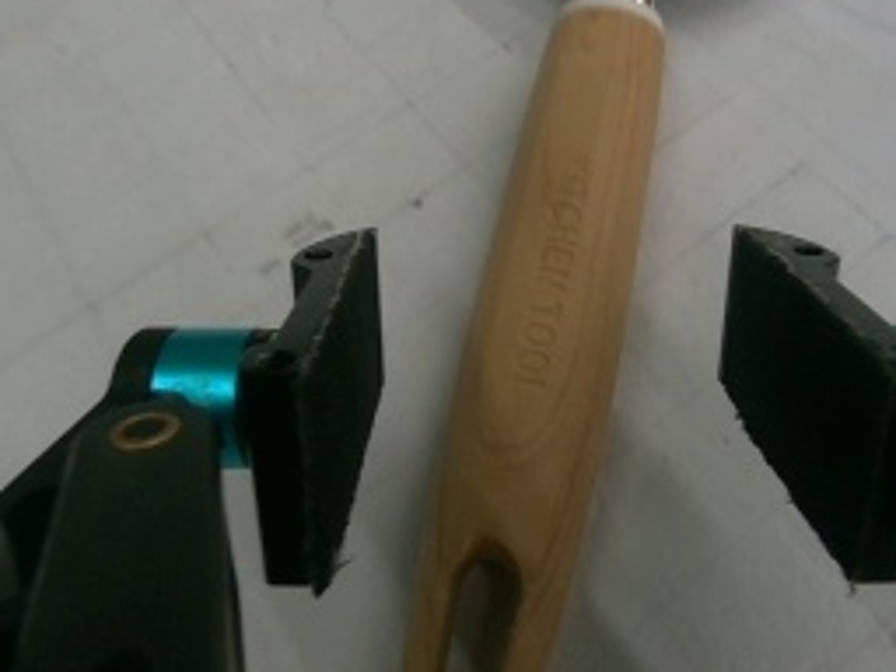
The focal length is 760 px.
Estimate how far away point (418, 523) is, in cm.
11.6
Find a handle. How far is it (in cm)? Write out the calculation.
Location: (540, 358)
Edges: (469, 326), (616, 357)
Size in pixels = √((616 - 469)² + (357 - 326)²) = 150 px
True size ≈ 2.2 cm
Depth = focal length × true size / size in pixels = 760 × 2.2 / 150 = 11.1 cm
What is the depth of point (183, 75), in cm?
16.4
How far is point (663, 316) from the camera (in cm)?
12.7
